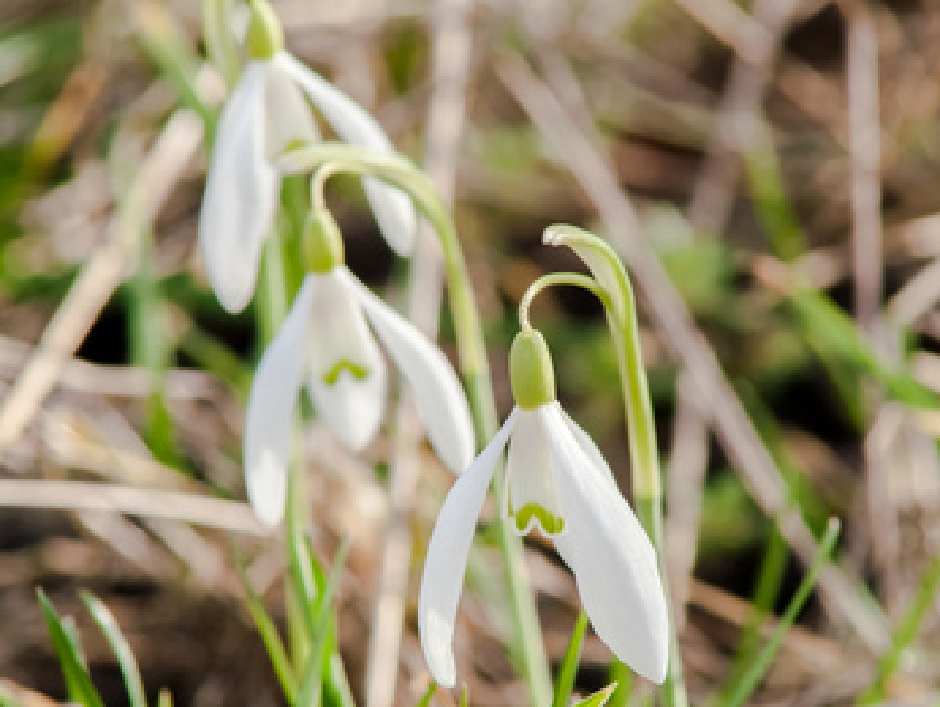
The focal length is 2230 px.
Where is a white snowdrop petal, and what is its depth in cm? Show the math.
Location: (455, 558)
Opposite edges: (427, 667), (512, 411)
Apparent span = sqrt((512 - 427)**2 + (667 - 411)**2) = 270 px
Actual span ~ 2.3 cm
Depth = focal length * actual span / apparent span = 2230 * 2.3 / 270 = 19.0 cm
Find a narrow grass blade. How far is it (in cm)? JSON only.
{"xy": [775, 640], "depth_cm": 22.0}
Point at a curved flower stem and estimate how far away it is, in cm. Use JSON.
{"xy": [471, 365], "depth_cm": 22.4}
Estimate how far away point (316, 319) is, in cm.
21.7
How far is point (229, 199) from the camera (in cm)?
21.4
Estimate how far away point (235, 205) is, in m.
0.214
